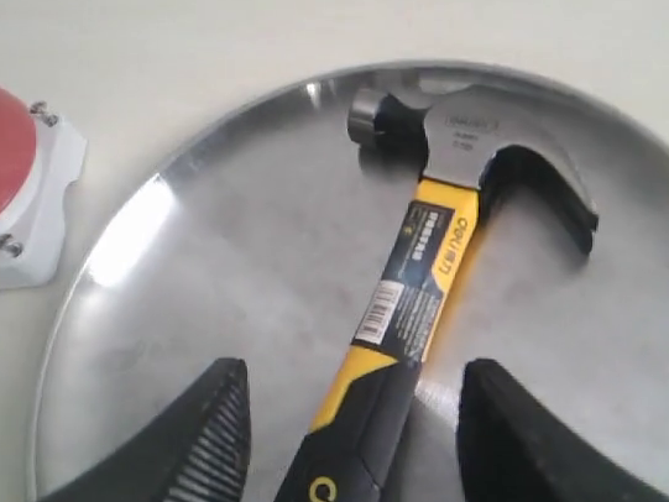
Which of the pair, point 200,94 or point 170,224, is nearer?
point 170,224

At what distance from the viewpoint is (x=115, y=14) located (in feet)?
1.151

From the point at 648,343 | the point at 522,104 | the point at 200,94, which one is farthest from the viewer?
the point at 200,94

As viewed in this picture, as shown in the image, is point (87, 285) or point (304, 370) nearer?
point (304, 370)

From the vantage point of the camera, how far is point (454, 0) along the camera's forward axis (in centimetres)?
30.0

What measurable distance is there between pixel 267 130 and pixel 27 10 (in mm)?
202

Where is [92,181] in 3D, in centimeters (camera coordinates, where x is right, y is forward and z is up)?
(-11.7, 30.1, 3.4)

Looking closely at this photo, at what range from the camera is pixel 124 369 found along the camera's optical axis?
0.248 meters

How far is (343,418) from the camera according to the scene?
0.635 ft

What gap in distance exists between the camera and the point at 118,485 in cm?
7.5

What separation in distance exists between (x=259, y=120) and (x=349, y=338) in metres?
0.108

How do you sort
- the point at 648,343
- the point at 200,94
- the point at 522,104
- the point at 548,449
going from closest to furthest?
1. the point at 548,449
2. the point at 648,343
3. the point at 522,104
4. the point at 200,94

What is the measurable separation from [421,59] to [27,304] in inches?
8.18

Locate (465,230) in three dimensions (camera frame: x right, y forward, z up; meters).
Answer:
(0.048, 0.222, 0.007)

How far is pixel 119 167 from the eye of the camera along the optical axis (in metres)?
0.301

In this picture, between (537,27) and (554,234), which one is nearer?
(554,234)

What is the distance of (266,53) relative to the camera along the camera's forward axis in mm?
312

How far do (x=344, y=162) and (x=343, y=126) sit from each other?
0.017 meters

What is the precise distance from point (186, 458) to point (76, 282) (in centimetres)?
20.2

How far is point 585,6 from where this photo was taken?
0.918ft

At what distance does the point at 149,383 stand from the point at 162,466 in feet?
0.566

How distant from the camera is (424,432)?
214 mm

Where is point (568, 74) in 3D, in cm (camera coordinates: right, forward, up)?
(10.3, 26.6, 7.8)
